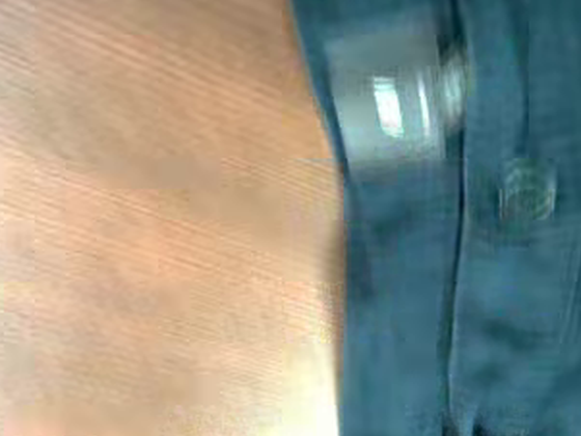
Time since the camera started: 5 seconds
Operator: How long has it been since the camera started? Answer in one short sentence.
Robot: It has been 5 seconds since the camera started.
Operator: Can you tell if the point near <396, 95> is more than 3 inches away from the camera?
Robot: Yes.
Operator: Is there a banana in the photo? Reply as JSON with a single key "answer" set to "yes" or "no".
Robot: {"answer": "no"}
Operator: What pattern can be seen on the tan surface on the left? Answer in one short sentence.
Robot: It has fine, streaky lines like wood grain.
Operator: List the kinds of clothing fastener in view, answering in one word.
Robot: Button
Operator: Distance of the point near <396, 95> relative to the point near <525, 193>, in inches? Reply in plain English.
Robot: Straight line: 2.2 inches.
